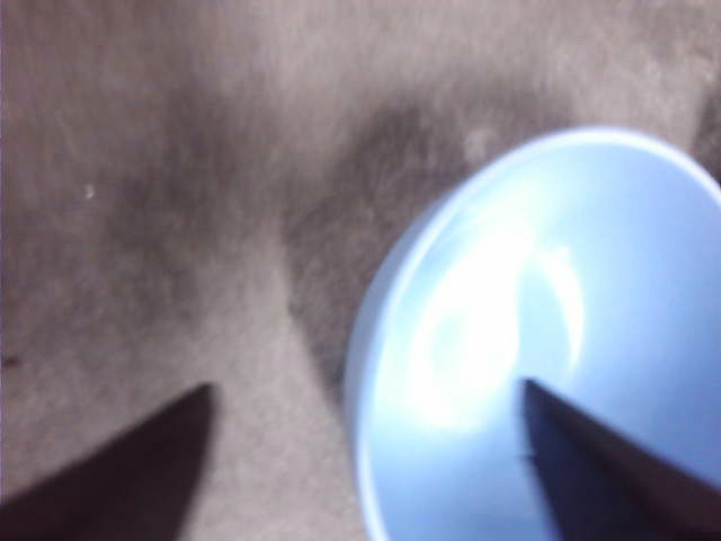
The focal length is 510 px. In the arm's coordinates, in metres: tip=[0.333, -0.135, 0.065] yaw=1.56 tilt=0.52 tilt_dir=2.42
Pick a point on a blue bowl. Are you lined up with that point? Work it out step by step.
Blue bowl: at (564, 269)
Spot straight below the gripper: (345, 379)
Error right in the image ≈ 0.081 m
Error up in the image ≈ 0.032 m
Image right, in the arm's axes = (cos(yaw), sin(yaw)) = (cos(1.56), sin(1.56)) = (0.011, 1.000)
Image up, in the arm's axes = (-sin(yaw), cos(yaw)) = (-1.000, 0.011)
Move = error right × image right + error up × image up = 0.081 × (0.011, 1.000) + 0.032 × (-1.000, 0.011) = (-0.031, 0.081) m
New position = tip + move = (0.333, -0.135) + (-0.031, 0.081) = (0.302, -0.054) m
Distance to move = √((-0.031)² + 0.081²) = 0.087 m
Lined up (within 0.02 m)? 0.087 ≥ 0.02, so no
